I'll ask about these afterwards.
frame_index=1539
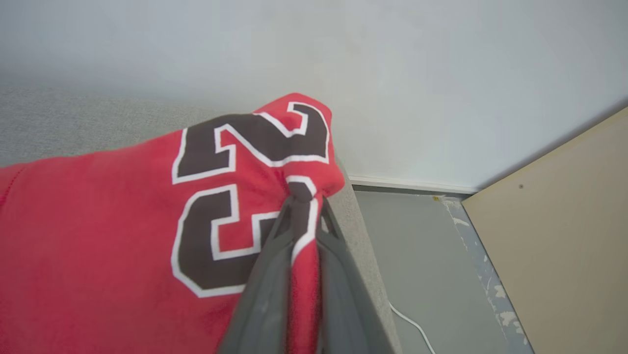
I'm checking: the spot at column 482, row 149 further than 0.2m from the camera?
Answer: yes
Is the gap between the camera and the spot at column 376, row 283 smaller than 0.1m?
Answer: no
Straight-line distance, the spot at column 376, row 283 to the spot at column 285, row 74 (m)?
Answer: 0.314
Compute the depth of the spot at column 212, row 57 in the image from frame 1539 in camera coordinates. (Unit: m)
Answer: 0.326
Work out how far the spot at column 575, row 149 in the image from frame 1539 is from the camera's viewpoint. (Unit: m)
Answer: 0.593
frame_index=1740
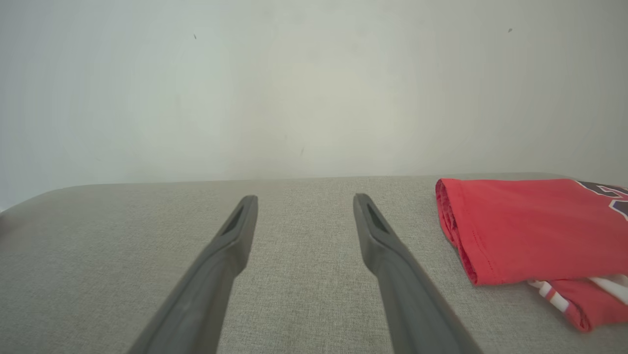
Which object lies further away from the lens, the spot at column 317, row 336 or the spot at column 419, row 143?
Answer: spot at column 419, row 143
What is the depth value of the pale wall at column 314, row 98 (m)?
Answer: 0.483
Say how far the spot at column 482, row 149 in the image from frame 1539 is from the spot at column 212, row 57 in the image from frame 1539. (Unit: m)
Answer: 0.619
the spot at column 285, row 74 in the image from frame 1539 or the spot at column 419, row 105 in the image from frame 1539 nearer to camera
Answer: spot at column 285, row 74 in the image from frame 1539
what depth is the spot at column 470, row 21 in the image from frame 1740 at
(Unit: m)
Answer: 0.391
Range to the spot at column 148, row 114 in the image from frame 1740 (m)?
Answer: 0.545
